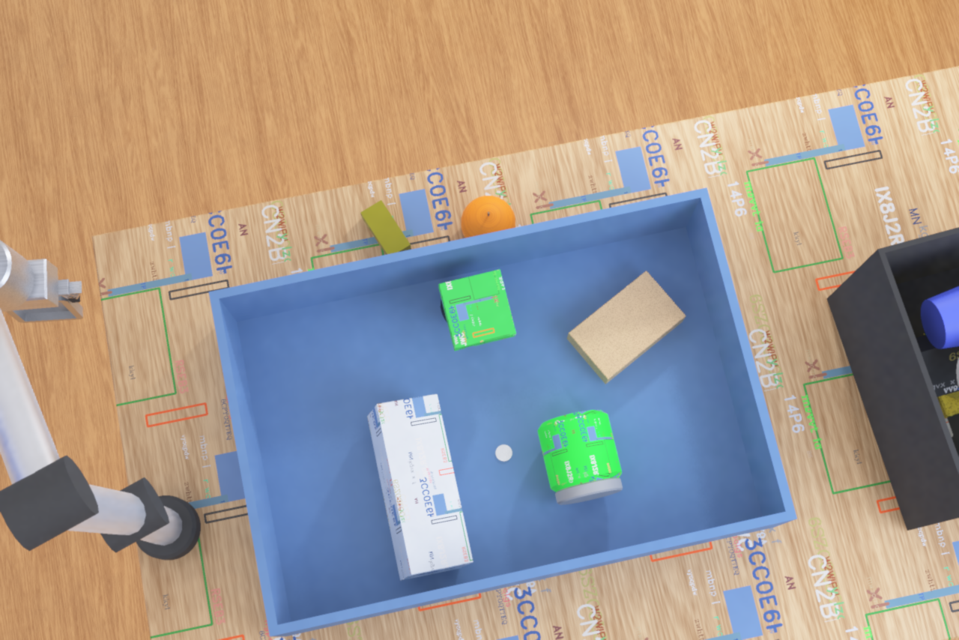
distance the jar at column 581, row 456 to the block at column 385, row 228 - 0.38 meters
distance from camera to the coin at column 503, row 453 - 1.62 meters
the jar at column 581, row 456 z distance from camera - 1.54 meters
